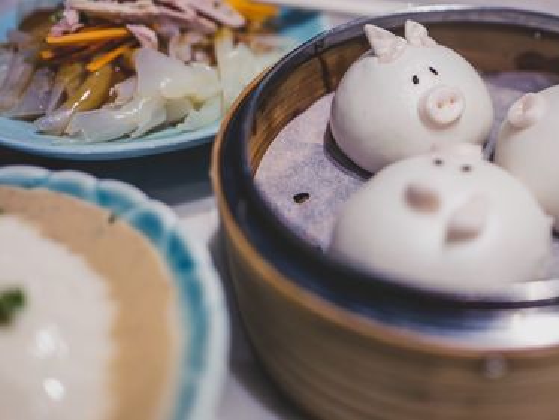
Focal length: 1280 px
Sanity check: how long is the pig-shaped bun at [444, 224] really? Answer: roughly 6.3 cm
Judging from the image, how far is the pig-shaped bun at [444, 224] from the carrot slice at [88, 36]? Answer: roughly 22.2 cm
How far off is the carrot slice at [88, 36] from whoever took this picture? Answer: roughly 53.2 cm
